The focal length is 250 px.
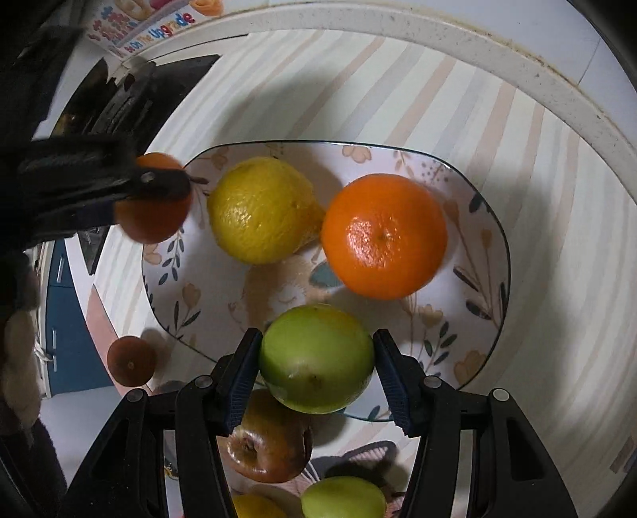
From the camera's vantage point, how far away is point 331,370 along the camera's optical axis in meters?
0.084

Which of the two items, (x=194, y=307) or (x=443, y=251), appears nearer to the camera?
(x=443, y=251)

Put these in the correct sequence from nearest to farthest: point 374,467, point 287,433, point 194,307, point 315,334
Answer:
point 315,334, point 287,433, point 374,467, point 194,307

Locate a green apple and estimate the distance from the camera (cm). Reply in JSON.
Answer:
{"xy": [316, 358], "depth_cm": 8.5}

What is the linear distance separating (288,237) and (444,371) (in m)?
0.112

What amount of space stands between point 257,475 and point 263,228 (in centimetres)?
14.3

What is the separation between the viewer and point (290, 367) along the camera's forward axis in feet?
0.282

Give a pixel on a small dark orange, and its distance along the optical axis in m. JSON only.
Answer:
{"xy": [131, 360], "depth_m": 0.169}

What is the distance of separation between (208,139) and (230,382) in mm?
244

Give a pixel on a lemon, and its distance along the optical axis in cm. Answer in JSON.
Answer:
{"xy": [260, 209], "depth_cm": 11.3}

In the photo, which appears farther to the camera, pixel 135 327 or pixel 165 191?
pixel 135 327

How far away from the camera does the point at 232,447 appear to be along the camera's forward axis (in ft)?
0.364

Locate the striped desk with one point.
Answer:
(557, 199)

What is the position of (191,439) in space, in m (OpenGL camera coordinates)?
(-0.032, -0.042, -0.045)

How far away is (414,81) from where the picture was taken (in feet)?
0.514

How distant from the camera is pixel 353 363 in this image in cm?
8.7

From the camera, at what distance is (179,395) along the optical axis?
6.1 cm

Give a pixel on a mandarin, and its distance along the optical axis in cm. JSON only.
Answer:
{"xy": [384, 235], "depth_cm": 9.9}

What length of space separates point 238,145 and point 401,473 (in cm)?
27.9

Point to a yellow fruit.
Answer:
(254, 508)

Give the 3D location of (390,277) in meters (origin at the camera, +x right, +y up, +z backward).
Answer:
(0.032, -0.003, -0.103)

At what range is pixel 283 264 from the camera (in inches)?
6.52

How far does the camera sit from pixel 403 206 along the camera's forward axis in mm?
97
